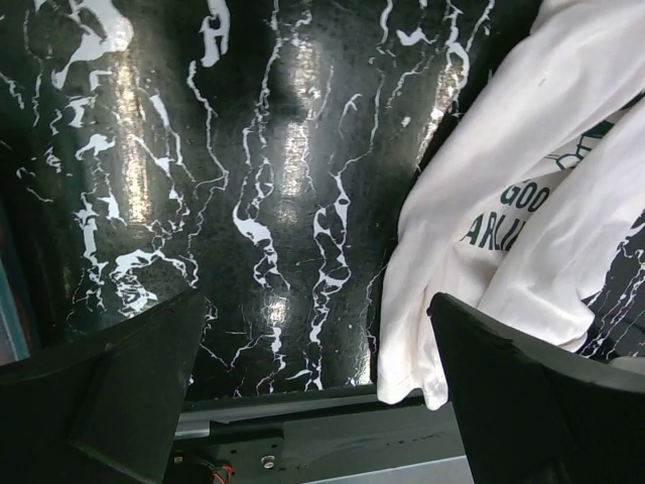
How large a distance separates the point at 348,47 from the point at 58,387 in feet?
0.692

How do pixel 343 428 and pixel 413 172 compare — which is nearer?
pixel 413 172

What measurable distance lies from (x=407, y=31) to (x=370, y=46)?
2.3 centimetres

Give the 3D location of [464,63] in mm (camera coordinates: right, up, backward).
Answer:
(86, 112, -238)

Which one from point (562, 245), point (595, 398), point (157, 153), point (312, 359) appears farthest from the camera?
point (312, 359)

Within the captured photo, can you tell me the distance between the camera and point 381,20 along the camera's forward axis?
21.4 cm

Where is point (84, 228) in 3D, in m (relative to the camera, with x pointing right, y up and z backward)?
(-0.146, 0.011, -0.237)

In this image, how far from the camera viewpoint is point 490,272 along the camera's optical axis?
325mm

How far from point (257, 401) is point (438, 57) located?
0.318m

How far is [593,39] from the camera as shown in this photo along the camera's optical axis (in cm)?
23.1

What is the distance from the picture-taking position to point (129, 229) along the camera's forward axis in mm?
244

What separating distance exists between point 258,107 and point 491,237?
205 millimetres

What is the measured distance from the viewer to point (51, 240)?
236 mm

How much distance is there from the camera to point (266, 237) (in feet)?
0.889

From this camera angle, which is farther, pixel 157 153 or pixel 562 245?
pixel 562 245

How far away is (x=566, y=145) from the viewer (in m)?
0.279

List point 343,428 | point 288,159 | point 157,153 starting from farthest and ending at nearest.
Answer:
point 343,428
point 288,159
point 157,153

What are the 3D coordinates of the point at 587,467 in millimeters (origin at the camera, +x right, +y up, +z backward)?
(44, -37, -65)

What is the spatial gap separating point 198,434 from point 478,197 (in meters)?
0.323

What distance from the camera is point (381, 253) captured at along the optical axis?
0.996ft

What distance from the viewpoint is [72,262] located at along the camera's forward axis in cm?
24.7

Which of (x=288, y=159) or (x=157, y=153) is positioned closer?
(x=157, y=153)

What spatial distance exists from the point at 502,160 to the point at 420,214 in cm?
6.3
